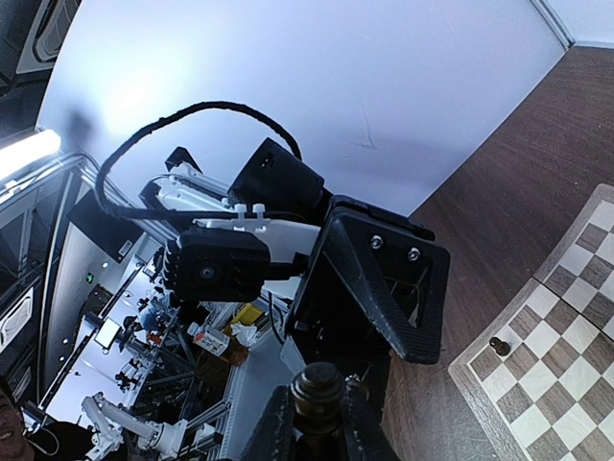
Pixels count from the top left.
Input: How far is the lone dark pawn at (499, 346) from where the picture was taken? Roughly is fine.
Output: Depth: 270 mm.
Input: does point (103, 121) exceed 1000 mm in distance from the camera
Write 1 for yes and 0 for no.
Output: 0
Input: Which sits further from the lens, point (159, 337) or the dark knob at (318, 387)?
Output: Point (159, 337) is further.
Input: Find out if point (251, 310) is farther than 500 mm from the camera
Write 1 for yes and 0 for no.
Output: 1
